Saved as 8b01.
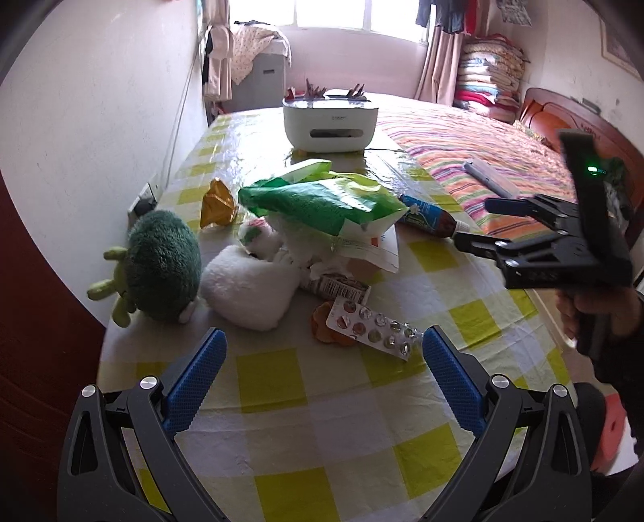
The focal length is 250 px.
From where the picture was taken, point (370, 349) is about 22.0 cm away.
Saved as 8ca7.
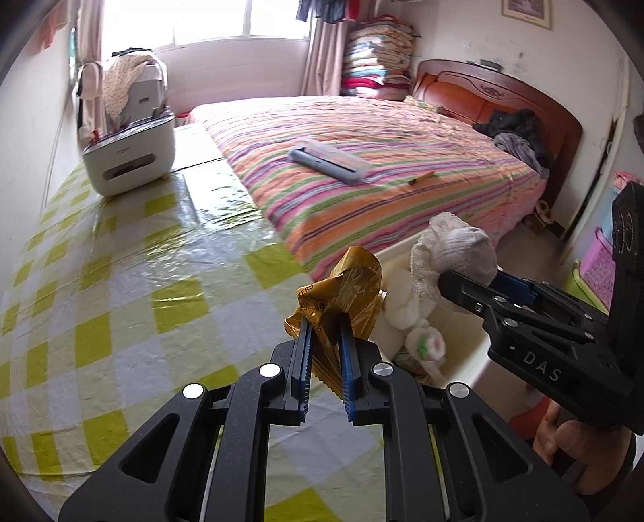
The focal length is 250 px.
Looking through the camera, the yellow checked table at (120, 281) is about 21.5 cm away.
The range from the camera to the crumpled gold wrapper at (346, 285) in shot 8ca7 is 11.4 cm.
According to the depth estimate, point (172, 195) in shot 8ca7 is 35.2 cm from the camera.
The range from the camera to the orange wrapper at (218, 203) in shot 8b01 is 30.7 cm.
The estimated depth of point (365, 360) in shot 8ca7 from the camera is 8.3 cm.
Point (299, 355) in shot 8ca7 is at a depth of 8.4 cm.
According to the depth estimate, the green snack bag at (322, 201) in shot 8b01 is 18.5 cm from the camera.
